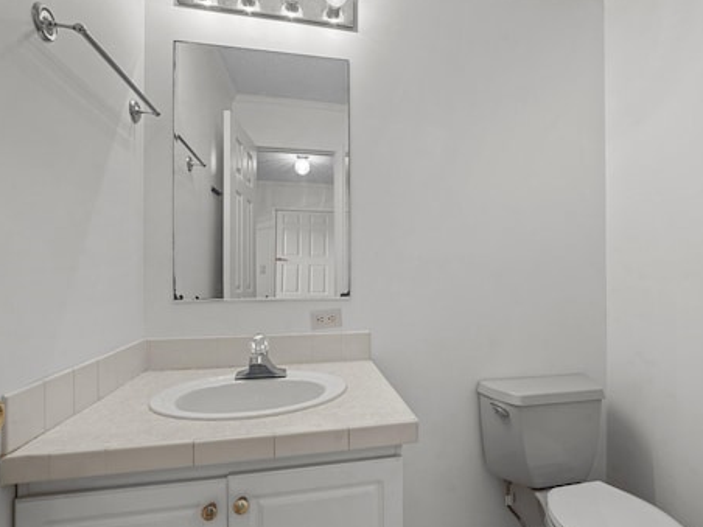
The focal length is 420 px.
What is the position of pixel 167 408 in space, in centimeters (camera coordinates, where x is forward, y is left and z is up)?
(109, 44, -36)

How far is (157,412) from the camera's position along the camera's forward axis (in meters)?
1.06

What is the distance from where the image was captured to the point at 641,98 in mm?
1562

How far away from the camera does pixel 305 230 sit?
63.8 inches

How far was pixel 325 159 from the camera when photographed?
1.63 meters

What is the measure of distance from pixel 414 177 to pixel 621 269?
3.19 feet

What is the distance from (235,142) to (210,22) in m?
0.42

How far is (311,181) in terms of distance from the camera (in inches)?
64.2

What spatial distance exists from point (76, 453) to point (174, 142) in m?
1.07

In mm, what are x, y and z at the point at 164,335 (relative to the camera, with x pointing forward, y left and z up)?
(1552, 638, -251)

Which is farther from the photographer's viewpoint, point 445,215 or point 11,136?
point 445,215

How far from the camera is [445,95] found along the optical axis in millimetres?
1679

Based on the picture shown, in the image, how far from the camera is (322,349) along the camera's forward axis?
158 centimetres

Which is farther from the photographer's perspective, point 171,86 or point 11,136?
point 171,86

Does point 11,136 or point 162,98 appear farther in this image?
point 162,98

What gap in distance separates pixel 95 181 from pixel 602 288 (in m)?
1.90

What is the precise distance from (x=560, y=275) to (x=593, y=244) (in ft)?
0.72

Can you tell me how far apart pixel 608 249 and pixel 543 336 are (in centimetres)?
50

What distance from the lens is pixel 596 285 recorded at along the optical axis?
175cm

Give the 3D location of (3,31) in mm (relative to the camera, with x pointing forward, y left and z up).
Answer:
(902, 652, 440)

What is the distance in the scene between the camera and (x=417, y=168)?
1658mm
